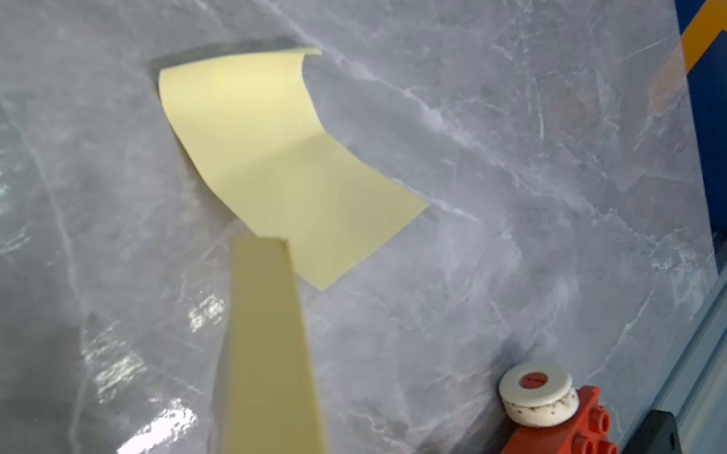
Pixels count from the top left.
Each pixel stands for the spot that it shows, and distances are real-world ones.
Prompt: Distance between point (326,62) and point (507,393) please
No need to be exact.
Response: Straight line: 149 mm.

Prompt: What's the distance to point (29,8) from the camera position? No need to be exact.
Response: I'd estimate 111 mm.

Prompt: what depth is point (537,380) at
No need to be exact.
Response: 235 mm or so.

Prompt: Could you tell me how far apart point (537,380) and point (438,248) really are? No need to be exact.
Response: Just about 71 mm.

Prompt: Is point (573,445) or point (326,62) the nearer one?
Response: The nearer one is point (326,62).

